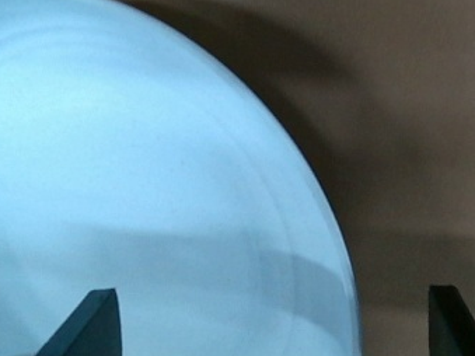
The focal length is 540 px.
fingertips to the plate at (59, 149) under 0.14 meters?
yes

